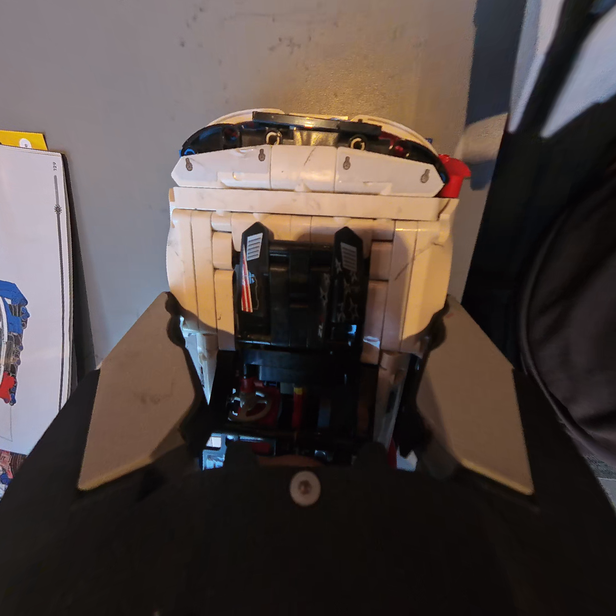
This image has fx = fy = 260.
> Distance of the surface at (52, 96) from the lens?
Approximately 6.2 in
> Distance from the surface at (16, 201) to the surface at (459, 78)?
Approximately 11.3 in
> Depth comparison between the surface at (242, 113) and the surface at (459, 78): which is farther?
The surface at (459, 78)
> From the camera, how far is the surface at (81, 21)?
Approximately 5.7 in
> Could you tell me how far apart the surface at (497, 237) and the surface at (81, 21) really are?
Approximately 13.4 in
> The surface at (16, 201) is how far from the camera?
Approximately 7.0 in
